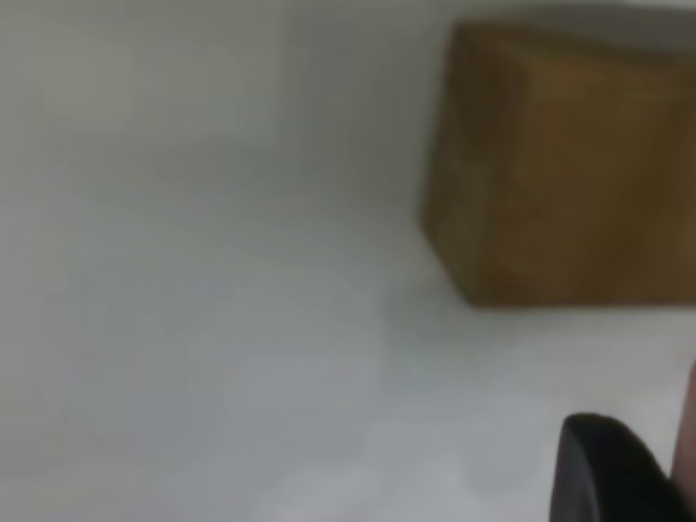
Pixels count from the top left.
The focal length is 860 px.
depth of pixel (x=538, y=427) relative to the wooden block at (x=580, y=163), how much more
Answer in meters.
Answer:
About 0.051 m
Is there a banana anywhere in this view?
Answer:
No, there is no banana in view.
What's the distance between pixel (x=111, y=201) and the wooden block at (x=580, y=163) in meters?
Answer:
About 0.070 m
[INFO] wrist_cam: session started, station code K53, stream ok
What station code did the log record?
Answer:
The log recorded station code K53.
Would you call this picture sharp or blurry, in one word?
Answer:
Blurry
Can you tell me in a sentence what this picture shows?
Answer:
A brown, box-shaped object sits on a pale surface, with a dark rounded fingertip showing in the lower right corner.
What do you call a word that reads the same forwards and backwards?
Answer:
A palindrome
